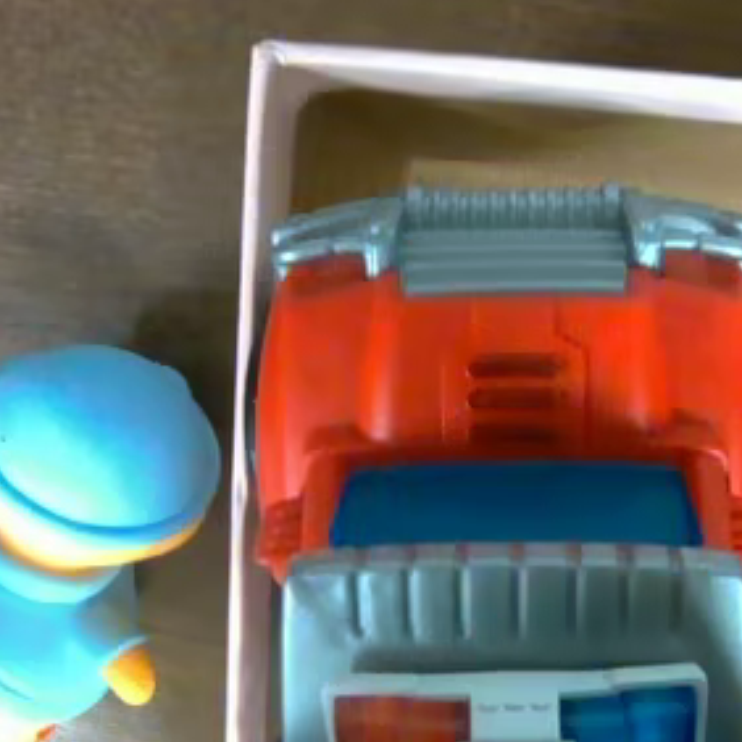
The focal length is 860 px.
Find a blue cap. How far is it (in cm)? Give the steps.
Position in the image: (90, 438)
Edge pixels: (58, 529), (128, 353)
Size in pixels = sqrt((128 - 58)^2 + (529 - 353)^2) = 189 px
Actual size ≈ 4.1 cm
Depth = focal length * actual size / size in pixels = 860 * 4.1 / 189 = 18.7 cm
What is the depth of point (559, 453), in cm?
8.8
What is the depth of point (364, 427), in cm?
9.0
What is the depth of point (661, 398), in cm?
8.9
